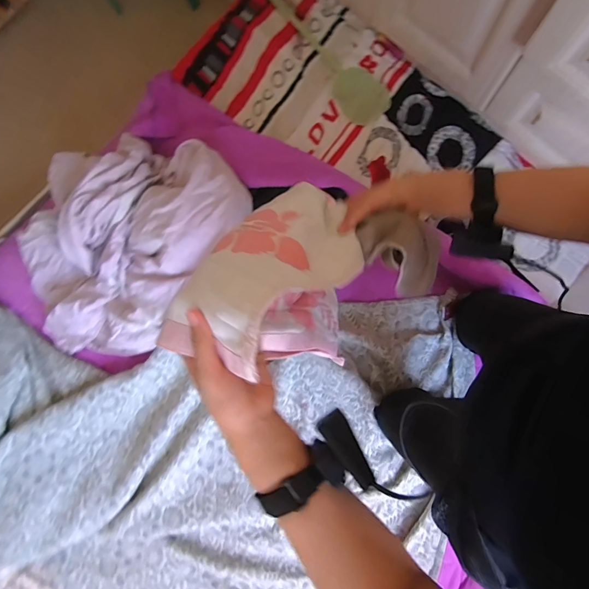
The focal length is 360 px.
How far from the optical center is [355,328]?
884mm

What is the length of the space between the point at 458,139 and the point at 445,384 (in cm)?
60.8

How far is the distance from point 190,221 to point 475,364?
740mm

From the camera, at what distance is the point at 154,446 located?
86.7 cm

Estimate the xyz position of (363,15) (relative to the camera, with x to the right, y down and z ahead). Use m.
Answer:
(0.176, -0.710, 0.886)

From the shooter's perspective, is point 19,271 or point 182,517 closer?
point 182,517

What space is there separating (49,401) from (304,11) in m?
1.203

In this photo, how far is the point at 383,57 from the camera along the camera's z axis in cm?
89.7

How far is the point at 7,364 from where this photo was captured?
34.98 inches

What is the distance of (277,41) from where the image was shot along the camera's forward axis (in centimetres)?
94.7

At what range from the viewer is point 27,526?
0.838 meters

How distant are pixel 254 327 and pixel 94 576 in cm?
99.5

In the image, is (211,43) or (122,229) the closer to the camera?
(122,229)

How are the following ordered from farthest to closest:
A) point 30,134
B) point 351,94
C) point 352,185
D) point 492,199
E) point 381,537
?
point 30,134, point 351,94, point 352,185, point 492,199, point 381,537

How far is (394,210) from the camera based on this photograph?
44.7 cm

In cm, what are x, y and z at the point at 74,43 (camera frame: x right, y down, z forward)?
(-95.4, -109.7, 158.1)

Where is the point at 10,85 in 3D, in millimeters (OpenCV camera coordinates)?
(-1246, -922, 1612)

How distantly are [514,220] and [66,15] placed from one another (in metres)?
1.938

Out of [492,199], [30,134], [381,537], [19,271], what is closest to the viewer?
[381,537]

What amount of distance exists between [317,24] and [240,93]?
10.64 inches

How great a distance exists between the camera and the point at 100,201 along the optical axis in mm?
818

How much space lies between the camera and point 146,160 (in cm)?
88.6

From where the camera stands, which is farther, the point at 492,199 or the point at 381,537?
the point at 492,199
